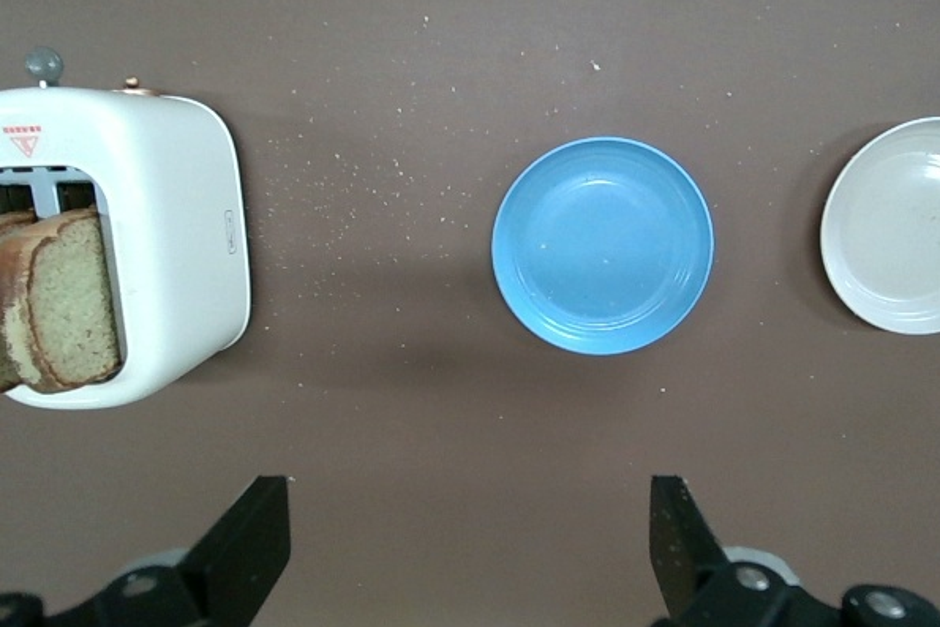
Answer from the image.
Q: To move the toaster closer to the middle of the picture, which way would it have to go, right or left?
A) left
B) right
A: B
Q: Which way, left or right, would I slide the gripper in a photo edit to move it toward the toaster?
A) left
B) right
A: A
